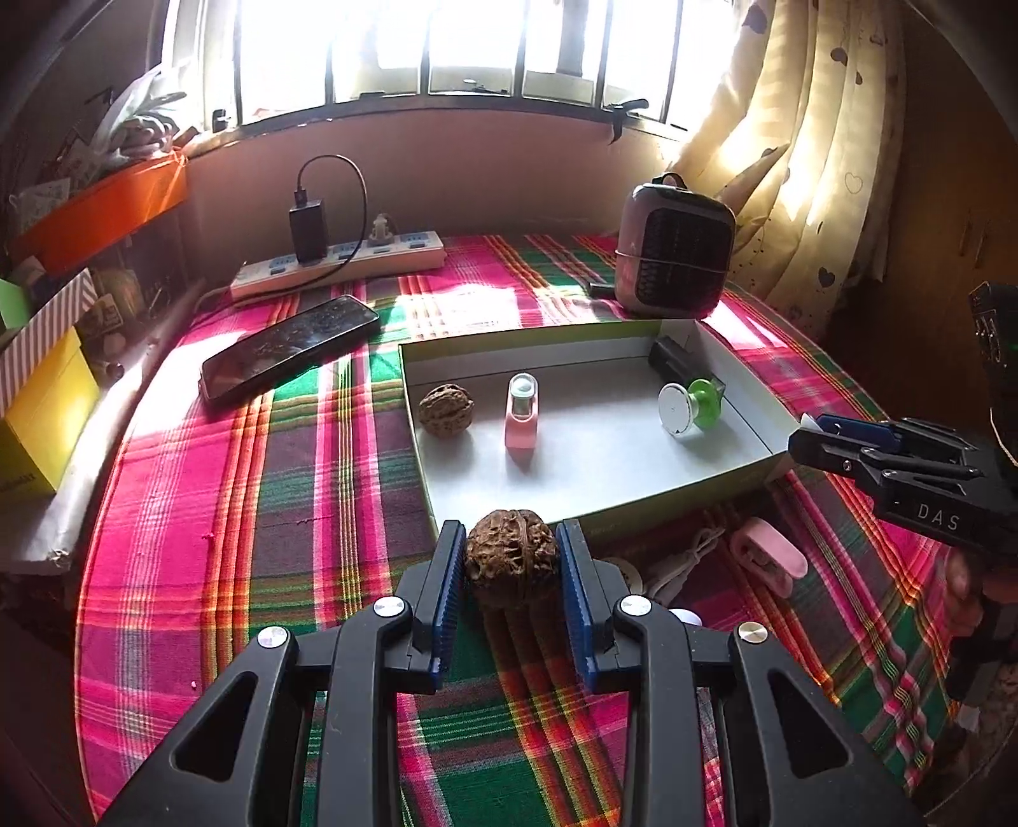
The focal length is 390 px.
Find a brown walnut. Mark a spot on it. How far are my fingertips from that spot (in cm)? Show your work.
Where the fingertips would meet: pixel (508, 534), depth: about 13.1 cm
Brown walnut: pixel (511, 558), depth: about 10.1 cm
Forward = object depth - fingertip depth = 10.1 - 13.1 = -3.0 cm
Right of the fingertips: about 0.1 cm
Down from the fingertips: about -0.1 cm
Distance = sqrt(forward^2 + right^2 + down^2) = sqrt((-3.0)^2 + 0.1^2 + (-0.1)^2) = 3.0 cm
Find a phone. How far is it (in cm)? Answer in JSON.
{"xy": [289, 347], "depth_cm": 27.6}
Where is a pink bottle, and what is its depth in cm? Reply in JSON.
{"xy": [521, 413], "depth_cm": 22.8}
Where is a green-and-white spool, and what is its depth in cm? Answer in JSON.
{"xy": [690, 408], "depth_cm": 22.6}
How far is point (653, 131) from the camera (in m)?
0.502
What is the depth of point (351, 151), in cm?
41.5
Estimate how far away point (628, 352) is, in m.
0.300
